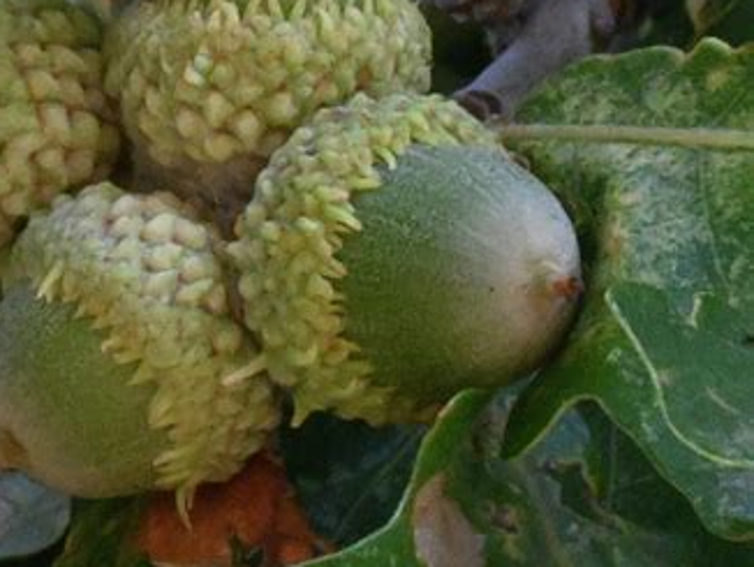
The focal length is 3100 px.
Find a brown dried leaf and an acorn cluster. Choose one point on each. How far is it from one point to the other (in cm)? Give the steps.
Brown dried leaf: at (232, 528), depth ≈ 20.1 cm
Acorn cluster: at (181, 181), depth ≈ 19.8 cm
Gap across the image ≈ 2.3 cm
Depth gap = 20.1 − 19.8 = 0.3 cm
Straight-line distance = √(gap across the image² + depth gap²) = √(2.3² + 0.3²) = 2.3 cm
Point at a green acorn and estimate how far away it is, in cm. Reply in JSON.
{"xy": [255, 10], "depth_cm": 19.2}
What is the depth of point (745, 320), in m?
0.186
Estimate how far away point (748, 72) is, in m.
0.194
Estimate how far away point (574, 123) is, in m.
0.198
